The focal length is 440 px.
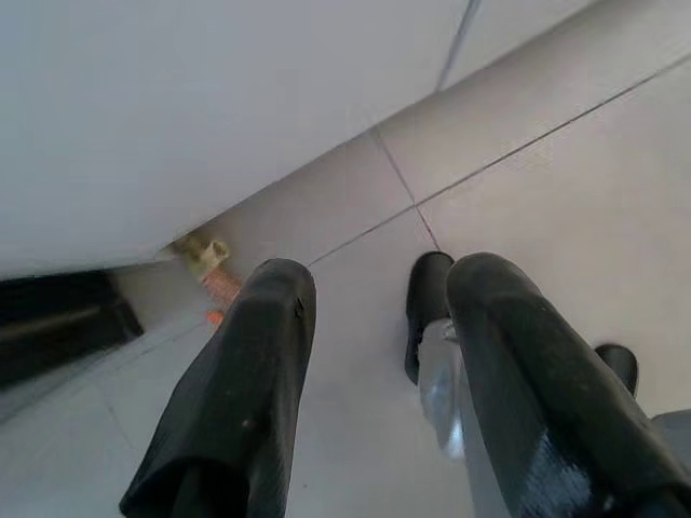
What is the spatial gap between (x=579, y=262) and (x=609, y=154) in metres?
0.154

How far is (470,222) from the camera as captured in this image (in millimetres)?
621

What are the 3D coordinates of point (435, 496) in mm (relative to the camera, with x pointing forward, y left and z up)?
(661, -130, -362)

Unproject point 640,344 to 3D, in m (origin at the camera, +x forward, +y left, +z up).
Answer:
(0.626, -0.417, -0.125)

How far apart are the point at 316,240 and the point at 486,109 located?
0.296 meters

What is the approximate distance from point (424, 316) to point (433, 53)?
0.335 m

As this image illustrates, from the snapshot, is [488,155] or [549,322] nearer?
[549,322]

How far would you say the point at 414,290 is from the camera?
2.036 feet

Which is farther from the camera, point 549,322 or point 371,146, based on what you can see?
point 371,146

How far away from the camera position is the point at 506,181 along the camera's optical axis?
61.2cm

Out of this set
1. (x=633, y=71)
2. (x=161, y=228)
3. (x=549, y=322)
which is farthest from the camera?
(x=633, y=71)

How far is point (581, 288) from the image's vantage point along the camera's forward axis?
0.626 metres

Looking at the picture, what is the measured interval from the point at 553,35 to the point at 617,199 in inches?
9.47

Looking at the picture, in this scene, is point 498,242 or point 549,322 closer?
point 549,322

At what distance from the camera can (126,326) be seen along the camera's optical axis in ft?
2.125

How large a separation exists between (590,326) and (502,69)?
382mm

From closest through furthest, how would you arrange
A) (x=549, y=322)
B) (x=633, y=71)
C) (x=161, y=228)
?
1. (x=549, y=322)
2. (x=161, y=228)
3. (x=633, y=71)

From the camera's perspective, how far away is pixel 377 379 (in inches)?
25.30

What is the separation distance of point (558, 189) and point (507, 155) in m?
0.085

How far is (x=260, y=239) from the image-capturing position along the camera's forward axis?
2.066ft

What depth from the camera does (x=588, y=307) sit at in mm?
626

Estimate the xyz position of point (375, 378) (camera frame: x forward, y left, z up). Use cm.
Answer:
(64.3, -3.8, -17.6)

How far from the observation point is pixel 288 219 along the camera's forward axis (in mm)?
627
